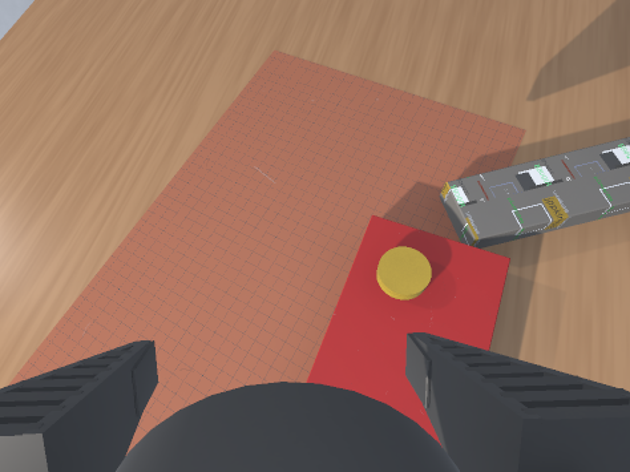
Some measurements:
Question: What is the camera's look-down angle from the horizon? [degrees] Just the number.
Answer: 64

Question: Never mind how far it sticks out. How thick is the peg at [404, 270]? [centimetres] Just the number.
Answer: 3

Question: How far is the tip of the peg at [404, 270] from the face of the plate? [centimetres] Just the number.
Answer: 1

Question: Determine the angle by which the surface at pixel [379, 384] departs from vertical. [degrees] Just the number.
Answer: 90

